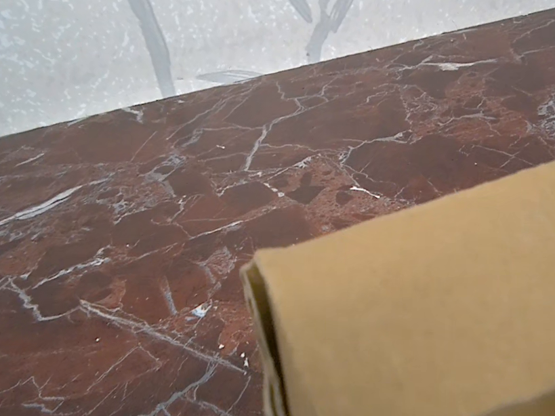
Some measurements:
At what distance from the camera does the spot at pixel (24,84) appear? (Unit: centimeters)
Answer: Roughly 59.5 centimeters from the viewpoint.
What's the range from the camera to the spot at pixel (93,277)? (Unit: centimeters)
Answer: 34.8 centimeters or so.
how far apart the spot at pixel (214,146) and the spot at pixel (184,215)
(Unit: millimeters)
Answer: About 105 millimeters.
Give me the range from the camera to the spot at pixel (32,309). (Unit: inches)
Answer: 13.1 inches from the camera.
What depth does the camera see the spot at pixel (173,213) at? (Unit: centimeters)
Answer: 39.2 centimeters, roughly.
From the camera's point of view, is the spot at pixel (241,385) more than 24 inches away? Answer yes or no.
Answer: no
